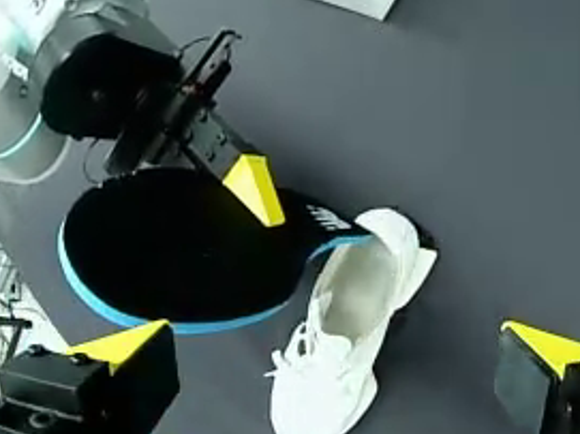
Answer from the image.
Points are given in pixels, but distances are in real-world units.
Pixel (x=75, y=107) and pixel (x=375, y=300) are 309 millimetres apart.
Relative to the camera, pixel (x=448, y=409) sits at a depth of 447 millimetres.
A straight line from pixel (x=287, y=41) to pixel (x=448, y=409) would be 523 millimetres long.
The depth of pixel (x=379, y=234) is 401 millimetres.
